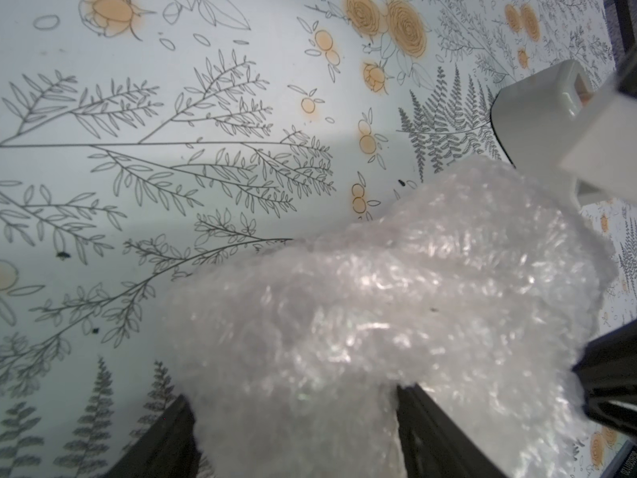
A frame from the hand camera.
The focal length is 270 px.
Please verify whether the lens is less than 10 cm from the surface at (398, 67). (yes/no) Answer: No
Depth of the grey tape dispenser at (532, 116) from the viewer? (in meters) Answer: 0.224
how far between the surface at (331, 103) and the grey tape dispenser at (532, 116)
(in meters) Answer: 0.177
